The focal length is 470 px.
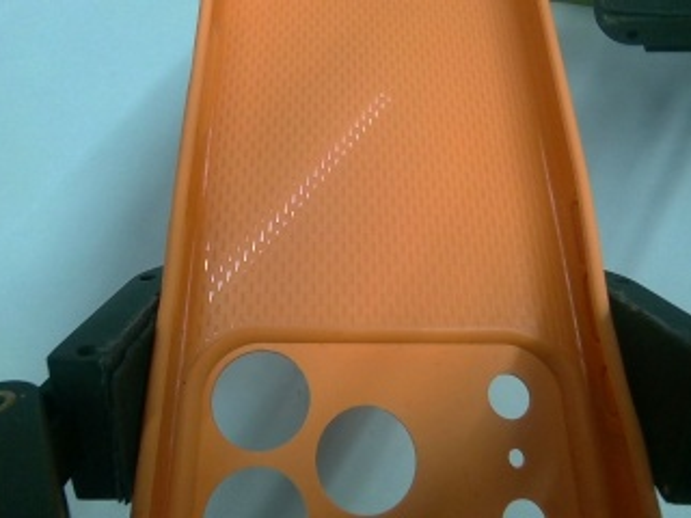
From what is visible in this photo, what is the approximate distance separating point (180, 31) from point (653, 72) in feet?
0.650

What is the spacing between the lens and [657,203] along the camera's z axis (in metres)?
0.184

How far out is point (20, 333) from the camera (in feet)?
0.499

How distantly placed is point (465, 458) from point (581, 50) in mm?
193

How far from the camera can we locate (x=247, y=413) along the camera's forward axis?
5.94 inches

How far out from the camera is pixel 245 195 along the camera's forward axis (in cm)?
8.5

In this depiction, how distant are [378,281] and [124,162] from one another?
132mm

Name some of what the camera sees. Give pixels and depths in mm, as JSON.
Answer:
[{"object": "case", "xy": [363, 216], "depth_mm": 84}]

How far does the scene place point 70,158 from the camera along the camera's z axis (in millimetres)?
169

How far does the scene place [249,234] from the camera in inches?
3.24

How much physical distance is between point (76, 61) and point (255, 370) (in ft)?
0.459

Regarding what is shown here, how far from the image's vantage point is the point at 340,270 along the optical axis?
80mm

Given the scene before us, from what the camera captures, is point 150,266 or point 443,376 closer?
point 443,376

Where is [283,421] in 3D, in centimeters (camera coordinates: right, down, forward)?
(-2.0, 5.3, 15.1)

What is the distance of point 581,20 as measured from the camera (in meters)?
0.204

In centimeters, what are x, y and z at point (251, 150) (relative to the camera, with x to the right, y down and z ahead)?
(-1.8, -2.1, 8.8)

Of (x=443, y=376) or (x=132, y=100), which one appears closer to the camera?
(x=443, y=376)
